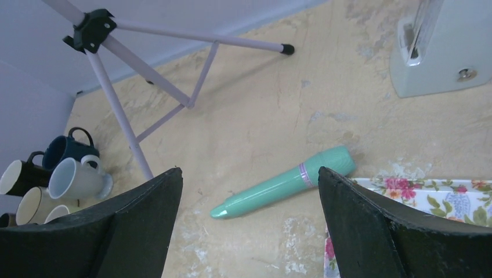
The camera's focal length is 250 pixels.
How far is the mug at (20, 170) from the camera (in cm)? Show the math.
Physical span ≈ 8.0 cm
Edges: (16, 159), (28, 190)
Span in pixels = √((28 − 16)² + (190 − 159)²) = 33 px
Distance from the camera = focal length × physical span / span in pixels = 250 × 8.0 / 33 = 60.6 cm
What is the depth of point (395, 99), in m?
0.36
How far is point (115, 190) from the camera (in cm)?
56.6
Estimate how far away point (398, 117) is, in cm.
35.3
